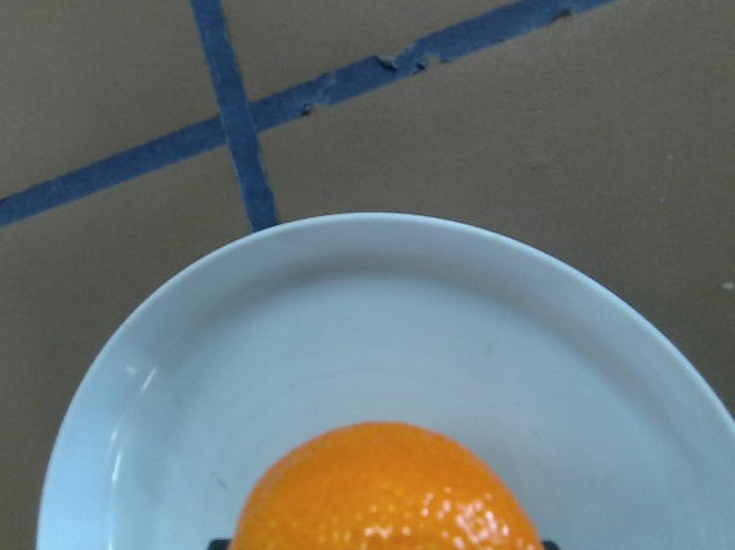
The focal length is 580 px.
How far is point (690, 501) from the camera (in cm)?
13.9
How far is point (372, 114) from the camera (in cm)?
17.2
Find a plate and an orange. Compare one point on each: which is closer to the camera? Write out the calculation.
Plate: pixel (343, 310), depth ≈ 16.5 cm
Orange: pixel (389, 492), depth ≈ 12.3 cm
Depths: 12.3 < 16.5
Closer: orange
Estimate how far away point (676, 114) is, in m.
0.151
